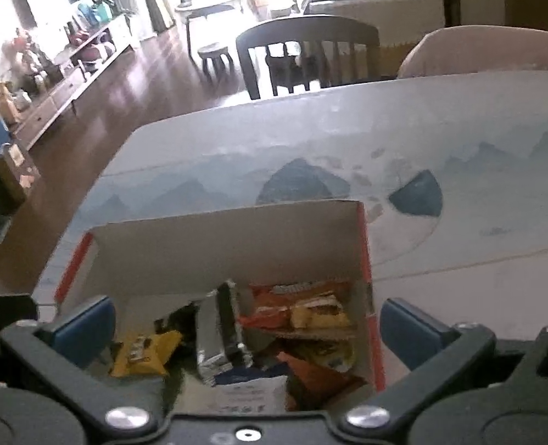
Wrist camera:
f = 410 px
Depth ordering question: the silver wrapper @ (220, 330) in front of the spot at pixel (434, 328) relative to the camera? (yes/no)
No
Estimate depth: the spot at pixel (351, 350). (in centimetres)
Approximately 34.0 centimeters
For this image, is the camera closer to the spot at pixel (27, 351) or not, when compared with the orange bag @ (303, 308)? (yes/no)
Yes
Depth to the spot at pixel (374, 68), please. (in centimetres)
Approximately 109.2 centimeters
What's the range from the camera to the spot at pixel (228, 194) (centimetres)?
Approximately 57.9 centimeters
